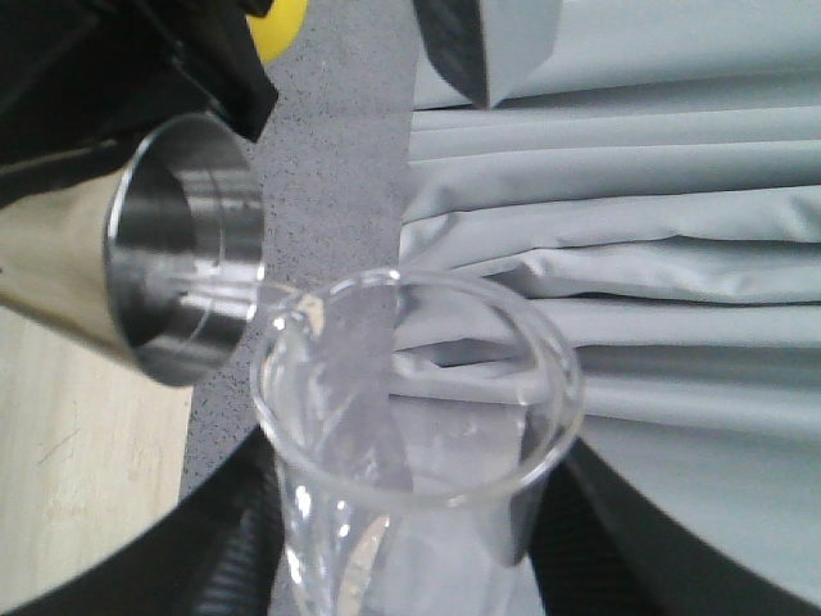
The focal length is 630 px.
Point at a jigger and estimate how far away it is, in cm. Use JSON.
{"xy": [90, 249], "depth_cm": 9.1}
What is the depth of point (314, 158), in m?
0.45
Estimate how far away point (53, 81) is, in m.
0.12
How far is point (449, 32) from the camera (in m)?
0.13
